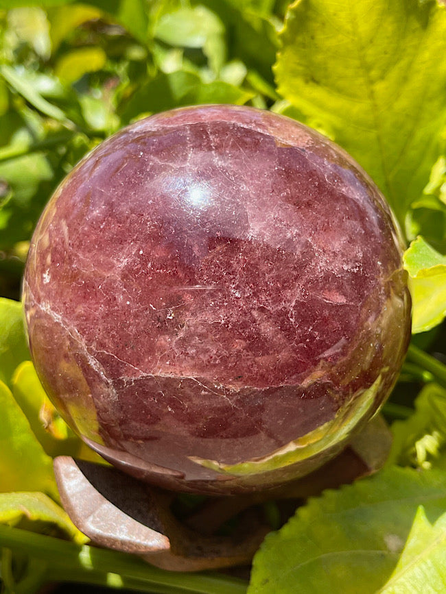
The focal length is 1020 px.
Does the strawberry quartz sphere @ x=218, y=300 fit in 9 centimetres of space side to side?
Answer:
Yes
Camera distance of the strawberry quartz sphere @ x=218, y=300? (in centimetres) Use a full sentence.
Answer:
The camera sees the strawberry quartz sphere @ x=218, y=300 at a depth of 16.2 centimetres.
